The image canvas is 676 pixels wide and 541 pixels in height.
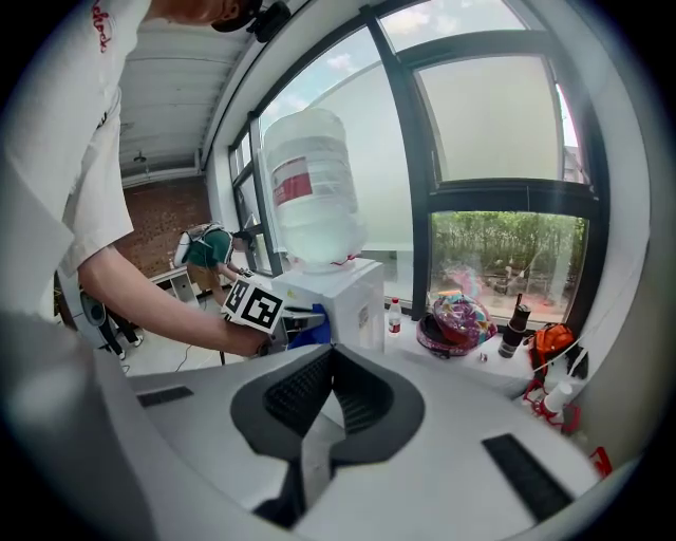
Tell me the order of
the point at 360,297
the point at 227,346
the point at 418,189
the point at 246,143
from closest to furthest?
the point at 227,346
the point at 360,297
the point at 418,189
the point at 246,143

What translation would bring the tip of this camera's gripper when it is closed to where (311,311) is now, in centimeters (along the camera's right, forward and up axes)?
(-5.0, 24.7, -4.4)

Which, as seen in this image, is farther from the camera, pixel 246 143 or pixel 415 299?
pixel 246 143

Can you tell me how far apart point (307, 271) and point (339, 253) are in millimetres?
118

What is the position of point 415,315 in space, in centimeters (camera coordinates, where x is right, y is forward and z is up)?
(47.5, 87.2, -27.9)

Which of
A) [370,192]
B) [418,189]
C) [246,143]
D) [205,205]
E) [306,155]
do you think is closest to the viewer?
[306,155]

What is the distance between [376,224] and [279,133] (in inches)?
29.08

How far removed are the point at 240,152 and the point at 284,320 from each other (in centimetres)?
292.1

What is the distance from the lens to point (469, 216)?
646 mm

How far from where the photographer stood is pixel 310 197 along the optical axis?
0.378 meters

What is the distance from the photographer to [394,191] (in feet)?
2.668

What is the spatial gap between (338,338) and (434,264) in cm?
71.6

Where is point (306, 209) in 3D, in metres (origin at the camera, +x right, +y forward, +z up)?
(-0.074, 0.391, 0.150)

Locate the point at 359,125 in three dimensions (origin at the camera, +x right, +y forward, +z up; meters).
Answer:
(0.148, 0.793, 0.896)

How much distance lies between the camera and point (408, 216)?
806 millimetres

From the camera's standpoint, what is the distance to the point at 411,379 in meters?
0.061

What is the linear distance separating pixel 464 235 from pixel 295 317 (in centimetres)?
89.1

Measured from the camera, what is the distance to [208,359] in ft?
3.792

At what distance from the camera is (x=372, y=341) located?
1.798ft

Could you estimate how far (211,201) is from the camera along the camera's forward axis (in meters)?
2.404

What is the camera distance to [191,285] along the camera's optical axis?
2.298m

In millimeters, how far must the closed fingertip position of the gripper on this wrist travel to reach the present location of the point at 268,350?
207

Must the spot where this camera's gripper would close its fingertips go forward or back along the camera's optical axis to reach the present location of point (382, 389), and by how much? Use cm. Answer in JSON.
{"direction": "back", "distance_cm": 4.5}

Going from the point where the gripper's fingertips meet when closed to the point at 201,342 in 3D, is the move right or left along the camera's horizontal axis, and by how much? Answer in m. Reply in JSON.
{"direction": "left", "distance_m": 0.207}

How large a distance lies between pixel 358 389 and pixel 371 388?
0.013m

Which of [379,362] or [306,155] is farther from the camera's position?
[306,155]
